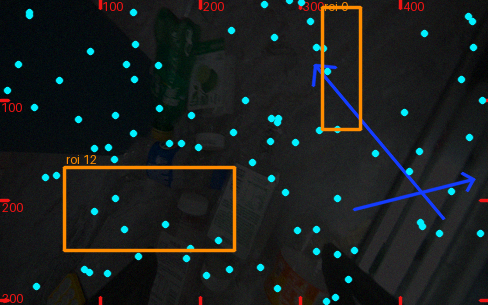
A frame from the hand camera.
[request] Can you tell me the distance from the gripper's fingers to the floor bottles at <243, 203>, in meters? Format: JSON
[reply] {"value_m": 0.111}
